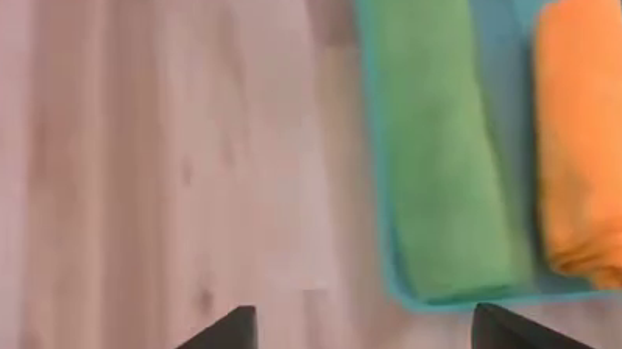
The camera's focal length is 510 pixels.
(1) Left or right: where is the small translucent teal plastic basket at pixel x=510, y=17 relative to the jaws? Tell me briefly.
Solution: Hmm, right.
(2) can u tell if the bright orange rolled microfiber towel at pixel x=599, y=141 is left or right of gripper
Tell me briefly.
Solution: Looks like right.
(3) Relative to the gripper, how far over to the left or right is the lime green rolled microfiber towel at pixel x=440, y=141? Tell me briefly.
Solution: Something like 2.1 in to the right.
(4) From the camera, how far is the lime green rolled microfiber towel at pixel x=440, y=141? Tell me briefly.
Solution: About 10.3 in from the camera.
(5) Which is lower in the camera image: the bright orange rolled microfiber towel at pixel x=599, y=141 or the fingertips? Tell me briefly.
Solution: The fingertips are lower in the camera image.
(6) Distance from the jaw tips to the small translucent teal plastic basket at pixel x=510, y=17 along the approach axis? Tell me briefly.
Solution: About 10.1 in.
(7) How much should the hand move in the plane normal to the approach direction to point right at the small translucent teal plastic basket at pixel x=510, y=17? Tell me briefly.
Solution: You'd move 4.5 in to the right and 2.9 in up.
